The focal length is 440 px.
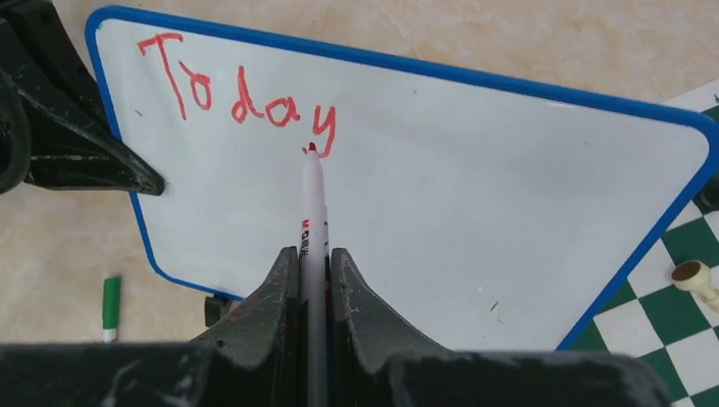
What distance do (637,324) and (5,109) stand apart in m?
0.414

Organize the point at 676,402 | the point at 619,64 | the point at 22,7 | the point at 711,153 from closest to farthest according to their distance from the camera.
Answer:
the point at 711,153
the point at 22,7
the point at 676,402
the point at 619,64

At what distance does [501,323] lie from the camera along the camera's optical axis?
0.948 ft

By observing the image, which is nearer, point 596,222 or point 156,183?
point 596,222

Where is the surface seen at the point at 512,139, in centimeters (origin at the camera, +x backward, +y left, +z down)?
(-20.5, -6.9, -2.9)

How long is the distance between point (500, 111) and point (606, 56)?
0.790 ft

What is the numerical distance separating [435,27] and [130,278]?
34.0cm

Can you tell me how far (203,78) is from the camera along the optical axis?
218 millimetres

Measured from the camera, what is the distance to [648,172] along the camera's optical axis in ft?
0.663

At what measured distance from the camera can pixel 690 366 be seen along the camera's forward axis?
33.2 centimetres

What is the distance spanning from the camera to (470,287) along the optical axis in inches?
10.76

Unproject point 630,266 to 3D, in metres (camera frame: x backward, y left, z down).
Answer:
(-0.239, -0.142, 0.033)

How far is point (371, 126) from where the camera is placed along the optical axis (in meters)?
0.216

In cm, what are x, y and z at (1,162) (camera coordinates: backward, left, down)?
(-23.6, 20.5, -2.3)

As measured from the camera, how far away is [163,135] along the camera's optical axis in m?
0.246

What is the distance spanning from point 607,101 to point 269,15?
30.7 centimetres

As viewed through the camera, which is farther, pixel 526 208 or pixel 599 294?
pixel 599 294

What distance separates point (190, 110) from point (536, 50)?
0.292 meters

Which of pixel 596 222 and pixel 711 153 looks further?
pixel 596 222

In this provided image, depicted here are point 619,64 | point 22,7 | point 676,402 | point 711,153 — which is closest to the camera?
point 711,153

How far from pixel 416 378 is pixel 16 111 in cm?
22.4

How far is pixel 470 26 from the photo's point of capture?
0.384 metres

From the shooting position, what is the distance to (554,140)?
0.201 meters
